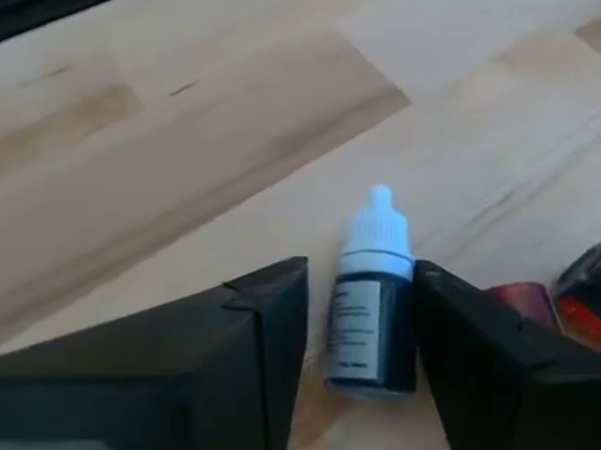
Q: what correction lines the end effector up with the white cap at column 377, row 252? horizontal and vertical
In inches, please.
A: right: 0.1 inches; up: 0.3 inches
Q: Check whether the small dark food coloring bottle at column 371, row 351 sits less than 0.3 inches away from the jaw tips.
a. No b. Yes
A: a
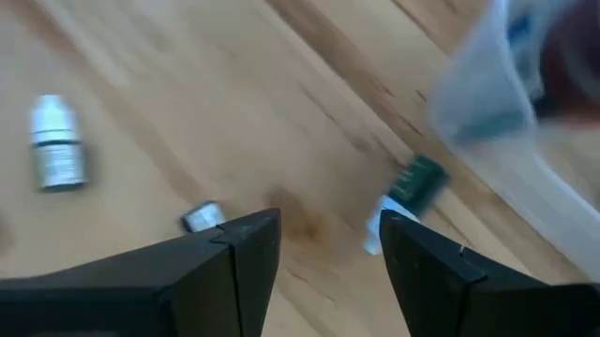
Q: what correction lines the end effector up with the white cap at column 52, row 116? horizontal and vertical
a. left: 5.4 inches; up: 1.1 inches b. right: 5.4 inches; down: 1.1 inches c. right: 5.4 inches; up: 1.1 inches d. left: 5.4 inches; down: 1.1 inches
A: a
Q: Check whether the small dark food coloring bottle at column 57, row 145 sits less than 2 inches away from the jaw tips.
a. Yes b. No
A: b
